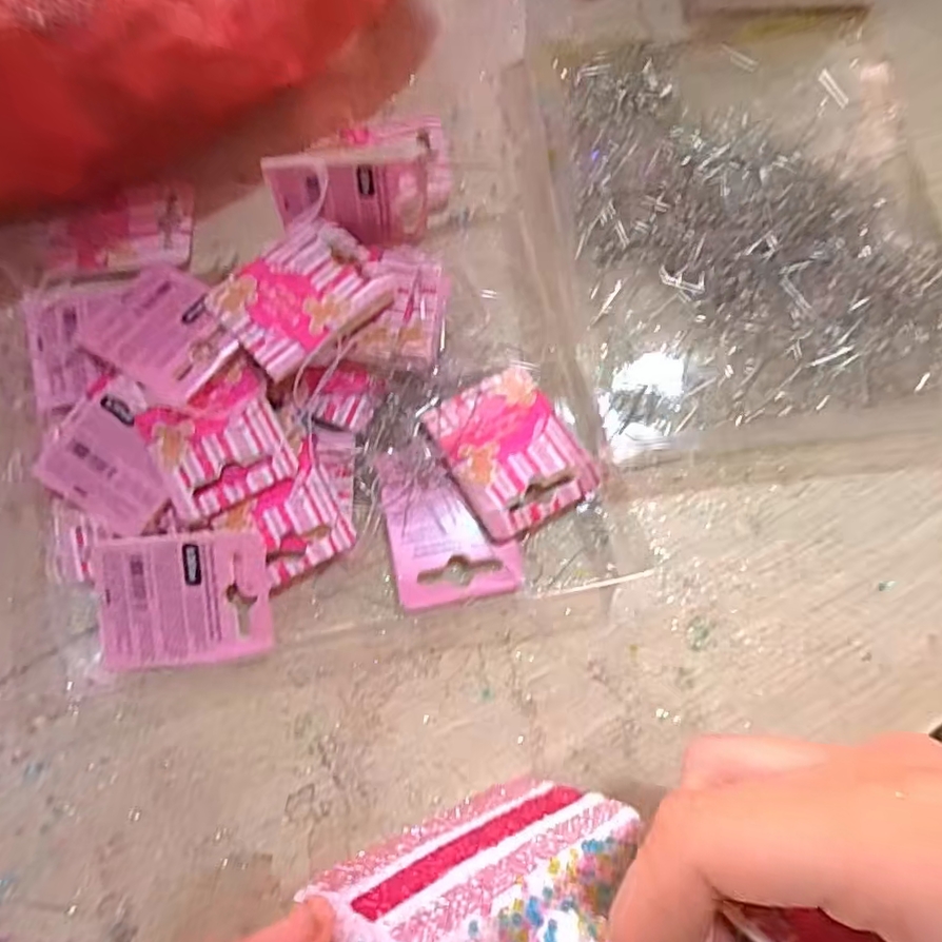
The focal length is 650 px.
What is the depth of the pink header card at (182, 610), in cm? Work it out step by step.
Edge pixels: (97, 597), (269, 597)
Real span ≈ 6.0 cm
Span in the image = 269 − 97 = 172 px
Depth = focal length × real span / span in the image = 650 × 6.0 / 172 = 22.7 cm
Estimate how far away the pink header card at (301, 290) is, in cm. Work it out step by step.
Edge pixels: (239, 343), (365, 248)
Real span ≈ 5.9 cm
Span in the image = √((365 − 239)² + (343 − 248)²) = 158 px
Depth = focal length × real span / span in the image = 650 × 5.9 / 158 = 24.3 cm
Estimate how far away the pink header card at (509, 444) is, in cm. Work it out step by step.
Edge pixels: (469, 386), (550, 519)
Real span ≈ 5.7 cm
Span in the image = √((550 − 469)² + (519 − 386)²) = 156 px
Depth = focal length × real span / span in the image = 650 × 5.7 / 156 = 23.8 cm
